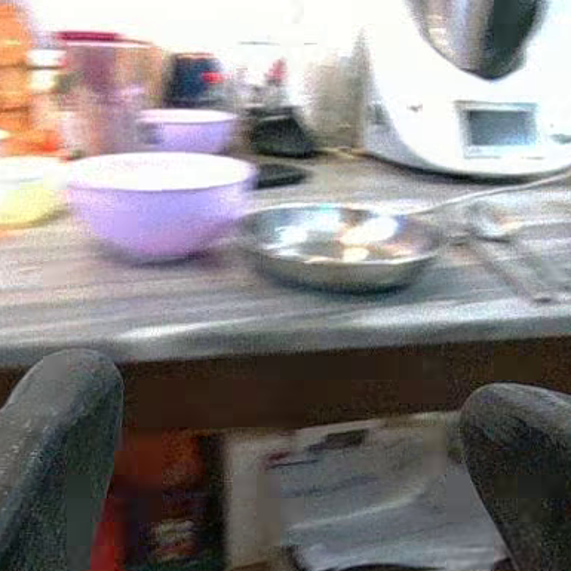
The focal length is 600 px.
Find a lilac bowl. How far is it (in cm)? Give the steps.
Position in the image: (156, 206)
Edge pixels: (71, 206), (245, 206)
Apparent size = 245 − 71 = 174 px
Physical size ≈ 12.6 cm
Depth = focal length × physical size / apparent size = 600 × 12.6 / 174 = 43.4 cm
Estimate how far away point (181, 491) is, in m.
1.029
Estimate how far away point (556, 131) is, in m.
0.774
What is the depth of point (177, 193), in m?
0.406
